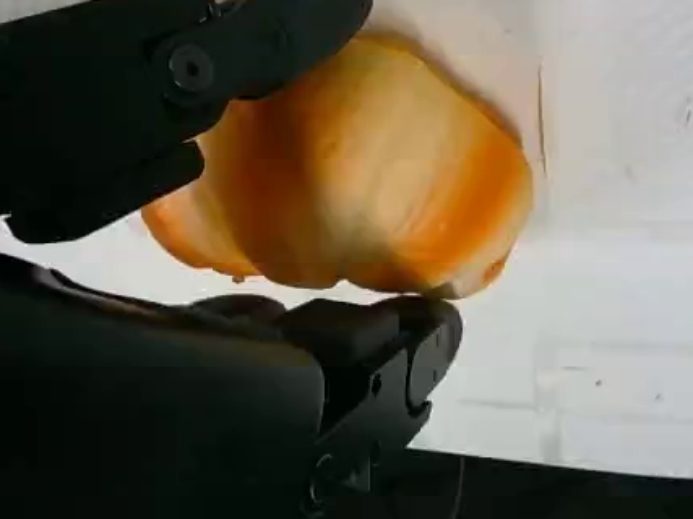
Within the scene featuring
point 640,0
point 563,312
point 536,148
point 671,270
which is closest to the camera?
point 640,0

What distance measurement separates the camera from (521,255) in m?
0.22

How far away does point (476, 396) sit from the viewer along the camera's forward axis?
13.93 inches

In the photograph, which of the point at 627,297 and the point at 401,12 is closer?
the point at 401,12

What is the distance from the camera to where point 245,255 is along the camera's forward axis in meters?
0.15

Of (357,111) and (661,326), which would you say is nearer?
(357,111)

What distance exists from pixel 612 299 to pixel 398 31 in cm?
14.0

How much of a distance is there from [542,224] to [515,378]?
13.8 cm

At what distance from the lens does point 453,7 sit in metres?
0.14

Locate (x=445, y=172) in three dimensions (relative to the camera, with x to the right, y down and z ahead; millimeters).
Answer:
(22, -20, 144)

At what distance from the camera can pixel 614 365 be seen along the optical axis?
0.28 m

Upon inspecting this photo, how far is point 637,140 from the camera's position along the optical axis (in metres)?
0.16

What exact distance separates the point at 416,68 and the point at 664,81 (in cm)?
5.7

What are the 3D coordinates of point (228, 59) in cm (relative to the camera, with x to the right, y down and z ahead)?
(-1.7, -2.9, 8.8)

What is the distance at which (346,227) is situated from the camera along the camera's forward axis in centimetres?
13.8

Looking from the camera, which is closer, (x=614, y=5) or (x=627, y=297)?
(x=614, y=5)

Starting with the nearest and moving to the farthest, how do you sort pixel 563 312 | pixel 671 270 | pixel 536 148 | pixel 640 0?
pixel 640 0
pixel 536 148
pixel 671 270
pixel 563 312

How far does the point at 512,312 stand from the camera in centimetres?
26.0

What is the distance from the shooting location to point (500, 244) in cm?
15.5

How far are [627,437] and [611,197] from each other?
22.3cm

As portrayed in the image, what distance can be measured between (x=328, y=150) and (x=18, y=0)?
9.9cm

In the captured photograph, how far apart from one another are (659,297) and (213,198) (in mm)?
165

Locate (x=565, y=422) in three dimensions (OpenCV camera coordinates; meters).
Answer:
(0.121, 0.090, 0.359)
